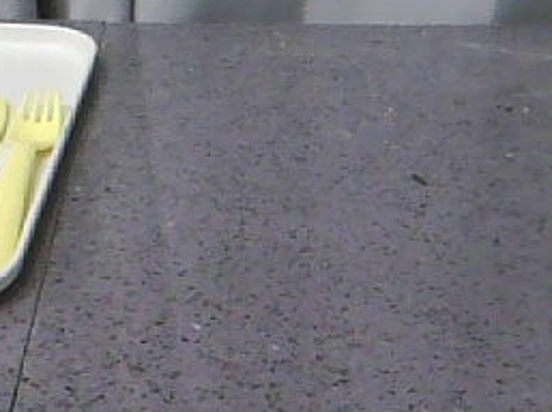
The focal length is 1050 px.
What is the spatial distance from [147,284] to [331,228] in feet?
0.300

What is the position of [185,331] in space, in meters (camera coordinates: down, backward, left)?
(0.049, -0.407, 0.035)

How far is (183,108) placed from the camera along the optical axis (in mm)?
566

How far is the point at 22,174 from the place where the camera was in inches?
18.75

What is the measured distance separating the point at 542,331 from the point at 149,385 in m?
0.155

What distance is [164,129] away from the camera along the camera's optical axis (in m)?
0.544

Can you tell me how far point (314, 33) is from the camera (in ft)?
2.172

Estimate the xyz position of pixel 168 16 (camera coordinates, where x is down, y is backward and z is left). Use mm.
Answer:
(-120, -671, 68)

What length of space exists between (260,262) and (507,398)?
118 millimetres

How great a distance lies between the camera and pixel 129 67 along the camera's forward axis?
0.608m

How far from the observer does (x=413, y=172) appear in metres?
0.520

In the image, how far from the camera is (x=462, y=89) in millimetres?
602

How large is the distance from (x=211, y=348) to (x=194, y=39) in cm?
29.2

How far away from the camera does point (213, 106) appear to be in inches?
22.46

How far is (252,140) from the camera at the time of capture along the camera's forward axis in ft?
1.771

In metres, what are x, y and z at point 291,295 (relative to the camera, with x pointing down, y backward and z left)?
(0.036, -0.430, -0.006)

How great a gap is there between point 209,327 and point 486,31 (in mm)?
342
